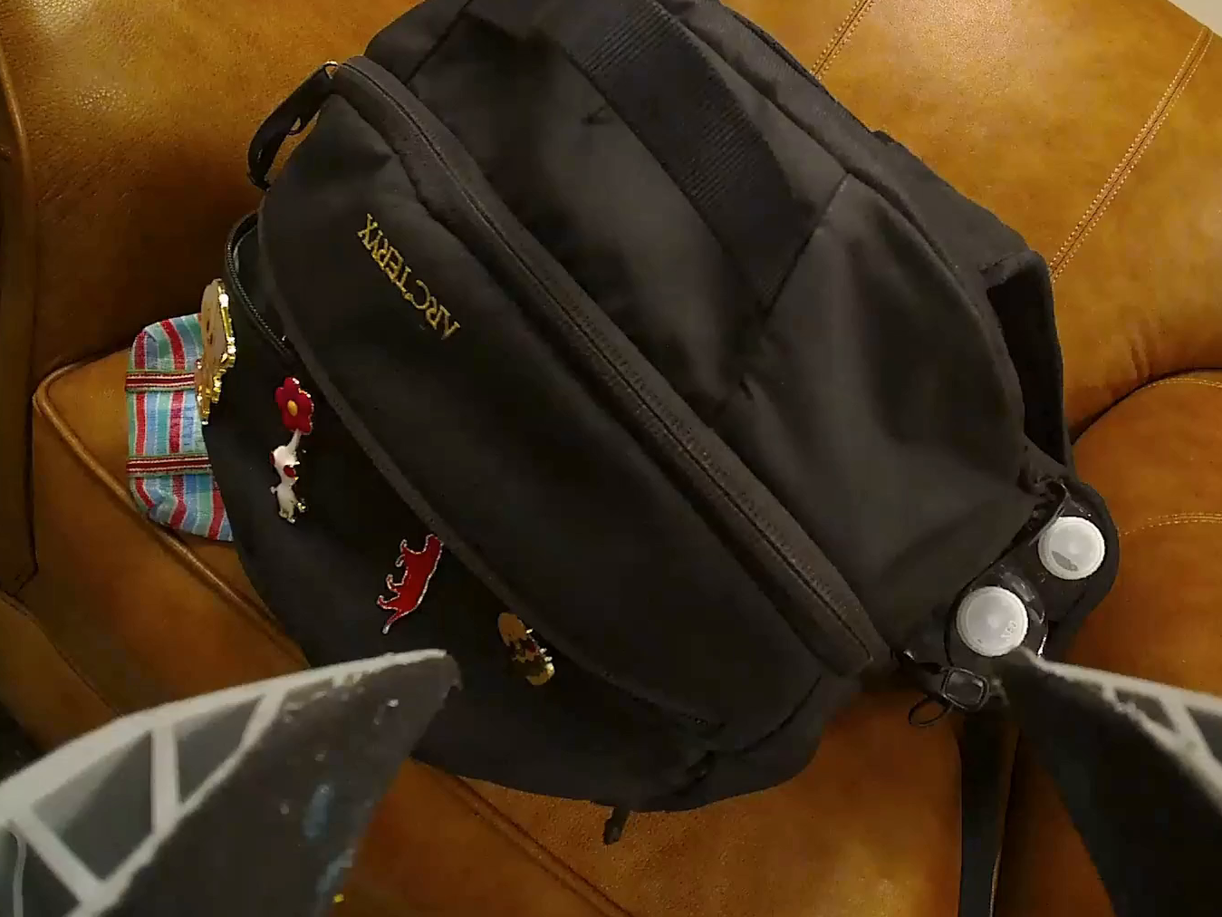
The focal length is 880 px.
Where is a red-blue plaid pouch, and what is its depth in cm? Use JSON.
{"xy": [175, 486], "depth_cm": 37.5}
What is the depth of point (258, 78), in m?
0.450
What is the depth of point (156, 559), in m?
0.383
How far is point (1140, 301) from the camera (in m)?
0.781
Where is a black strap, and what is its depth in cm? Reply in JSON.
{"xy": [980, 748], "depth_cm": 50.6}
